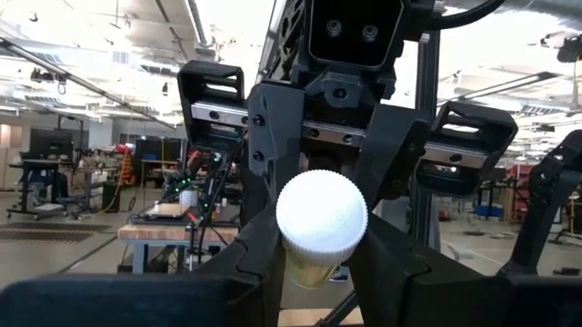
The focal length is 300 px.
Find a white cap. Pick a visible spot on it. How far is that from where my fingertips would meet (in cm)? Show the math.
Where the fingertips would meet: at (320, 217), depth ≈ 11.0 cm
White cap: at (322, 209), depth ≈ 8.6 cm
Forward = object depth − fingertip depth = 8.6 − 11.0 = -2.4 cm
Right of the fingertips ≈ -0.2 cm
Down from the fingertips ≈ -0.6 cm
Straight-line distance = √(forward² + right² + down²) = √((-2.4)² + (-0.2)² + (-0.6)²) = 2.5 cm
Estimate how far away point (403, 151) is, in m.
0.16
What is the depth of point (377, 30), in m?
0.15
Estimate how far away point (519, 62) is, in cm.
393.0
